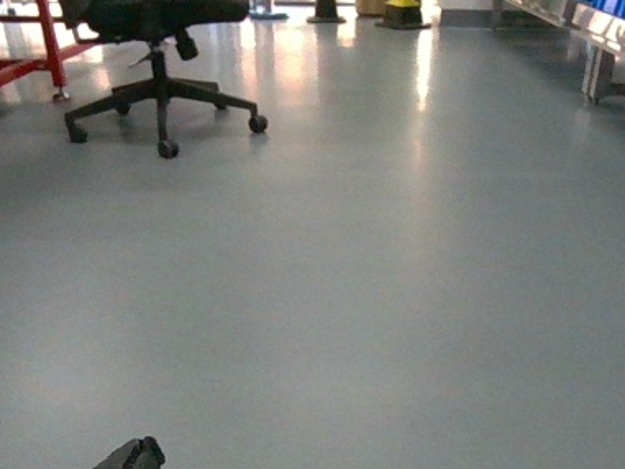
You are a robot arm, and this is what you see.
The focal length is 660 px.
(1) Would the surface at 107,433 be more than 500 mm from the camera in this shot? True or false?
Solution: True.
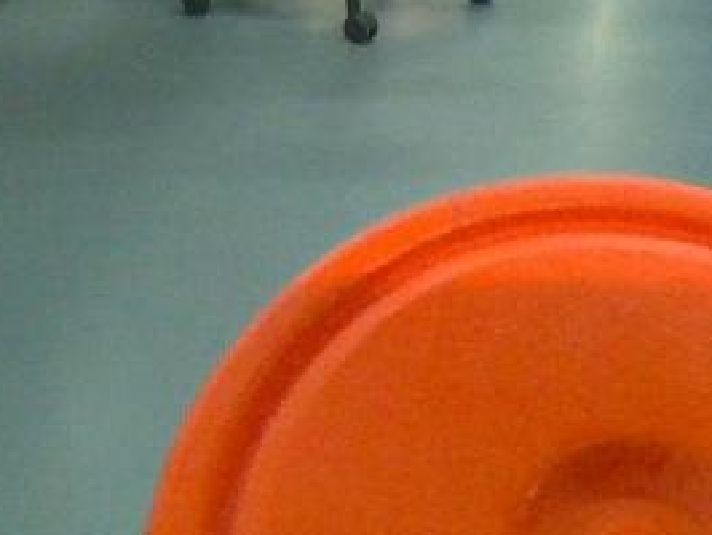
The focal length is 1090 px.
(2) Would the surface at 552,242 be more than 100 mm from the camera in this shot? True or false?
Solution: False.
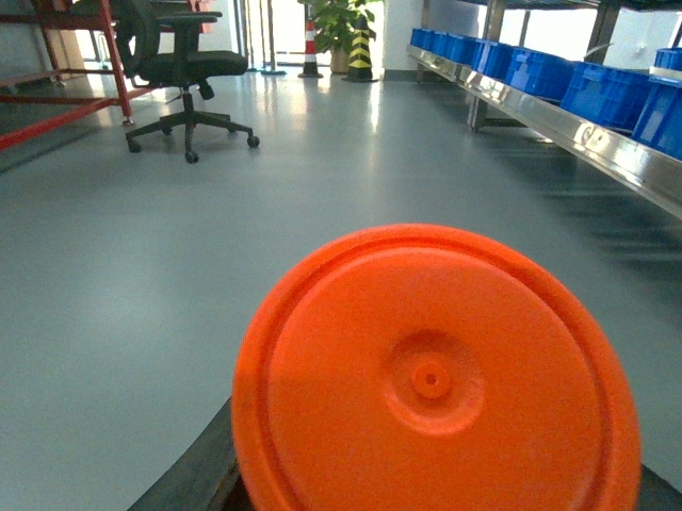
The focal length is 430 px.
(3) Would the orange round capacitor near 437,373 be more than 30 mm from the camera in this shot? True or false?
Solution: True.
